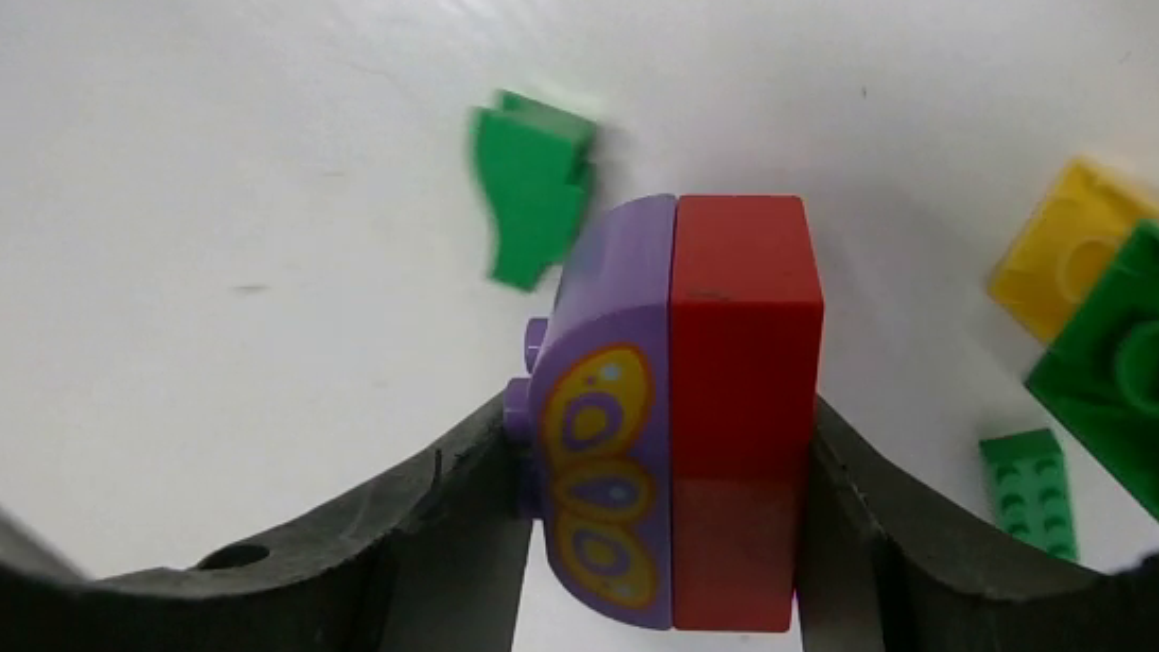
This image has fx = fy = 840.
<question>The purple lego at (x=591, y=410), length end to end?</question>
<answer>0.061 m</answer>
<question>Estimate how far from the lens the small green brick at (x=1024, y=464) is.</question>
<answer>0.177 m</answer>
